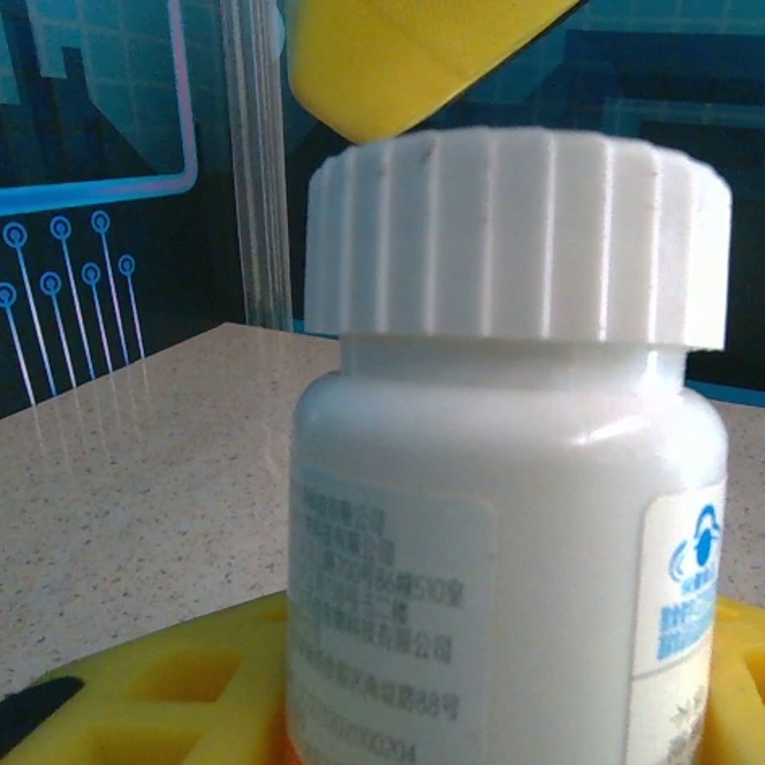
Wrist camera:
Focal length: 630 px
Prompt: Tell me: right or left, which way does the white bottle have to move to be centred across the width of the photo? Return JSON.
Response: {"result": "left"}

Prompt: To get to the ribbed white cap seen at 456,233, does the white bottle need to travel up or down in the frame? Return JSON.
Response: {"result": "up"}

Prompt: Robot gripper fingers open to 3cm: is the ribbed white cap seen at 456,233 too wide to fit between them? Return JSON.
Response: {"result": false}

